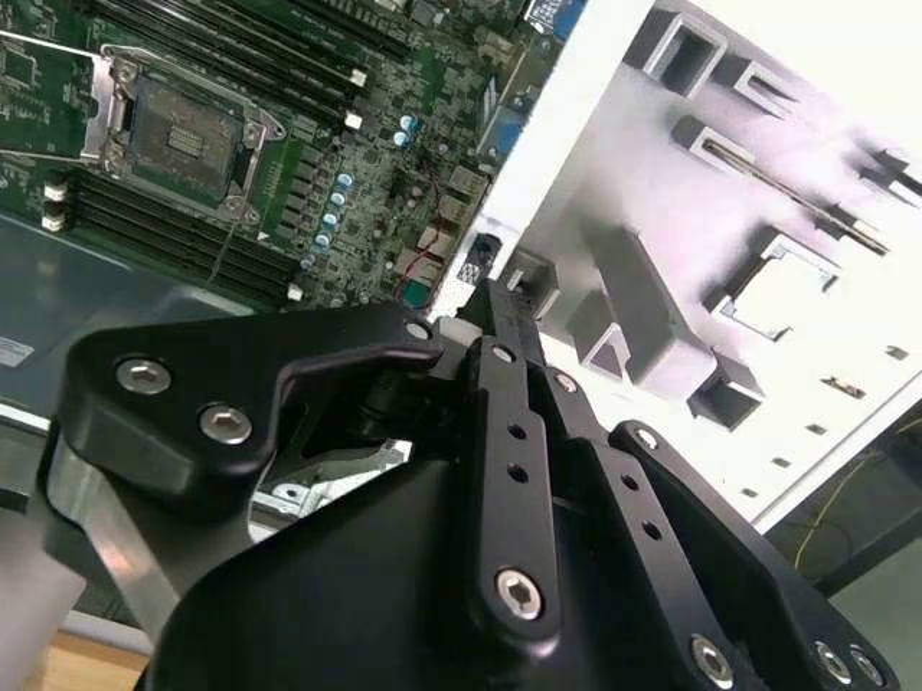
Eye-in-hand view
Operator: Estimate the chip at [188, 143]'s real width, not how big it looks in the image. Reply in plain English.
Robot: Best guess: 59 millimetres.
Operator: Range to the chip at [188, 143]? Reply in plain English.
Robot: It's roughly 326 millimetres from the lens.
